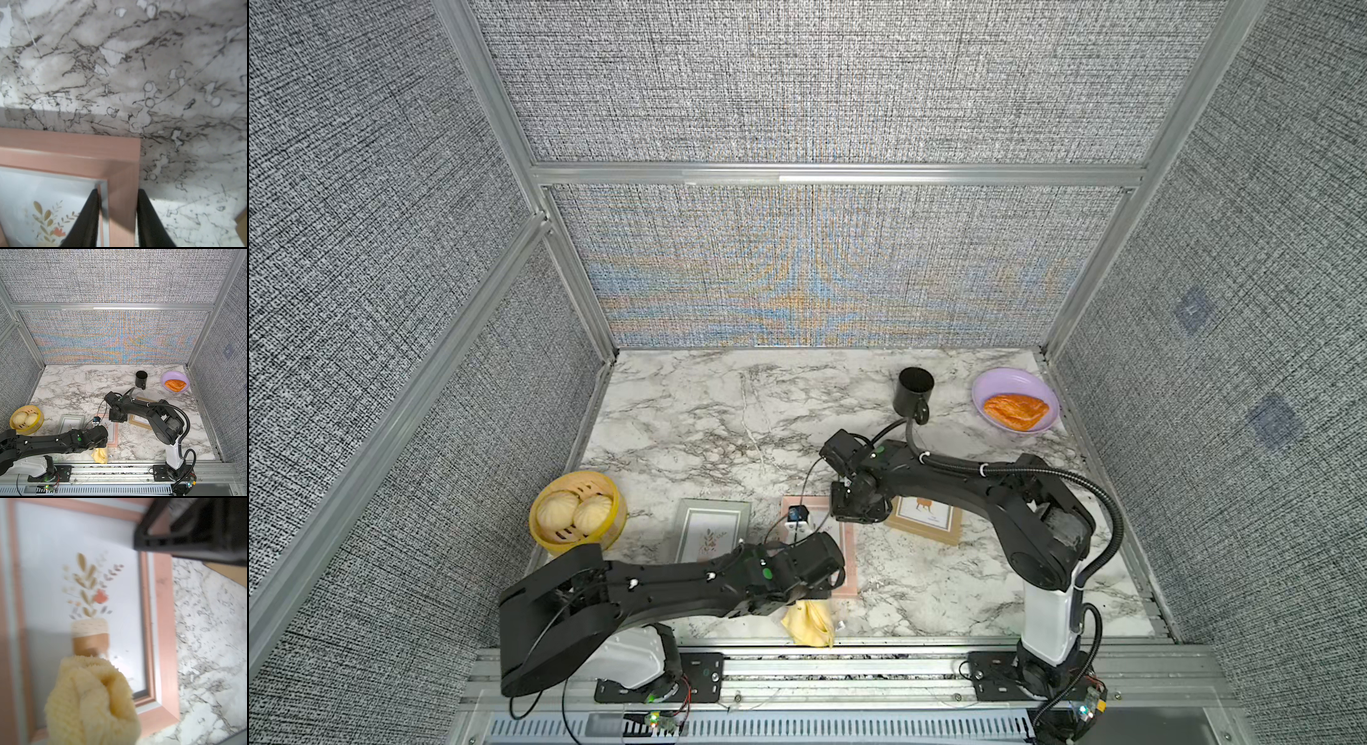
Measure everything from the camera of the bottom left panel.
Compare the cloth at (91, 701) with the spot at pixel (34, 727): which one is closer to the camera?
the cloth at (91, 701)
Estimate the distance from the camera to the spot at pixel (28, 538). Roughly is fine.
approx. 9 cm
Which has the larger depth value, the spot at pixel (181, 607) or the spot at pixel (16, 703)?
the spot at pixel (181, 607)
